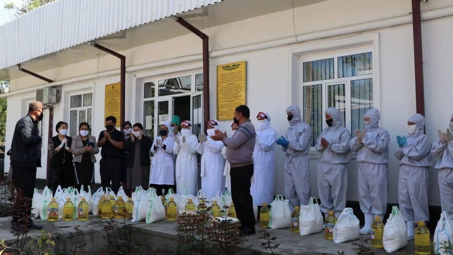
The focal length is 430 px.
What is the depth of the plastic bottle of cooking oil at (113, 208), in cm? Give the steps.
Endpoints: (112, 195), (113, 218)
Real span ≈ 33.9 cm
Span in pixels = √((113 - 112)² + (218 - 195)²) = 23 px
Depth = focal length × real span / span in pixels = 430 × 33.9 / 23 = 633.8 cm
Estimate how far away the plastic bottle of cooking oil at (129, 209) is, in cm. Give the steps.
Endpoints: (130, 197), (128, 219)
Real span ≈ 33.2 cm
Span in pixels = √((130 - 128)² + (219 - 197)²) = 22 px
Depth = focal length × real span / span in pixels = 430 × 33.2 / 22 = 648.9 cm
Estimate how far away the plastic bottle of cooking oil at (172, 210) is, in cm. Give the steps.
Endpoints: (171, 196), (171, 220)
Real span ≈ 34.5 cm
Span in pixels = 220 - 196 = 24 px
Depth = focal length × real span / span in pixels = 430 × 34.5 / 24 = 618.1 cm
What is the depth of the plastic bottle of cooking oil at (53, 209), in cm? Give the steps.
Endpoints: (53, 197), (52, 221)
Real span ≈ 34.7 cm
Span in pixels = √((53 - 52)² + (221 - 197)²) = 24 px
Depth = focal length × real span / span in pixels = 430 × 34.7 / 24 = 621.7 cm
